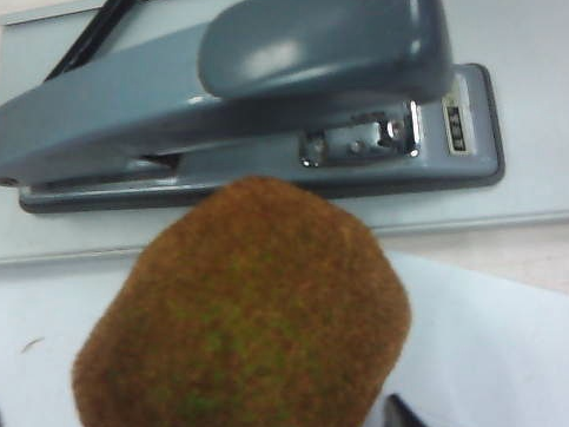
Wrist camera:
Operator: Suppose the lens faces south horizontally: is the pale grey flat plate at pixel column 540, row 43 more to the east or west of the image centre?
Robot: west
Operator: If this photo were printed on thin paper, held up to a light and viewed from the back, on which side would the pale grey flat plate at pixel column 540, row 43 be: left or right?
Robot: left
